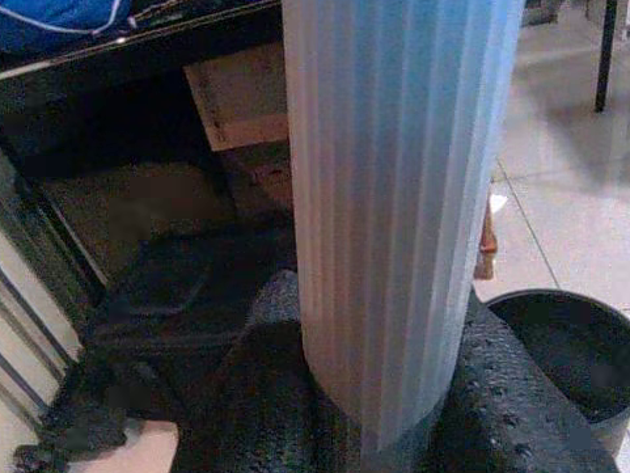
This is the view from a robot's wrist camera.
So how far is the point at [126, 452] from the point at [181, 359]? (in meters) -> 0.270
How far from the camera would you say the point at [181, 359] is? (in meters) -> 0.887
When you look at this picture and think about how far things are from the camera, which would you say is nearer, the point at [338, 371] or the point at [12, 359]? -> point at [338, 371]
The point at [440, 427] is it farther from camera than the point at [21, 260]? -> No
Determine the distance from the point at [21, 260] to the point at [12, 359]. (in meters) -> 0.203
Depth estimate for the point at [126, 452], please. (in meters) -> 0.998
